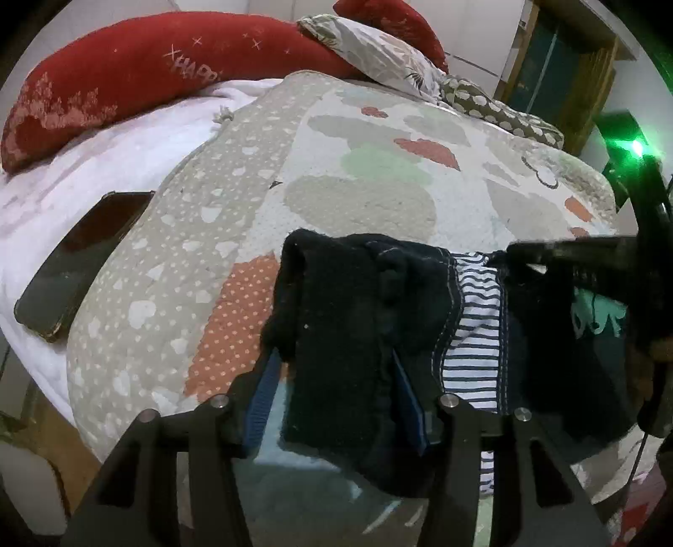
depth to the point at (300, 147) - 9.5 inches
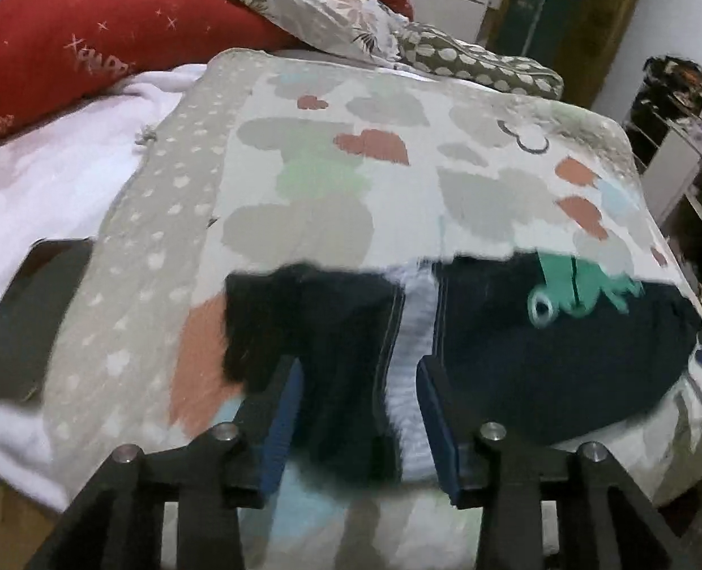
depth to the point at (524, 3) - 76.2 inches
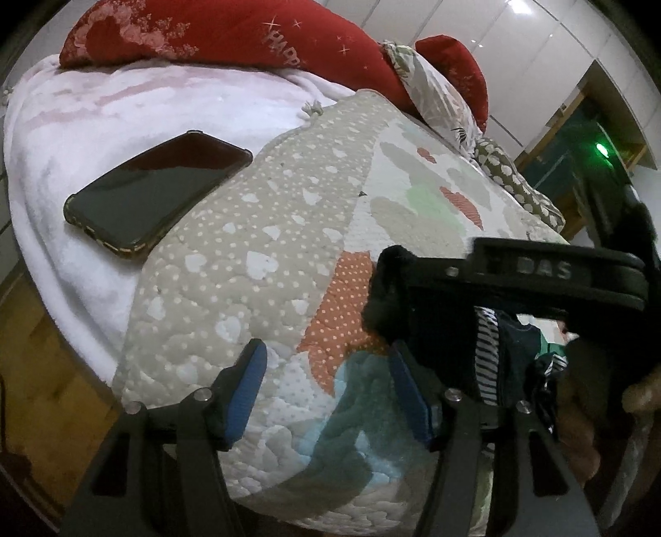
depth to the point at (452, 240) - 10.5 inches
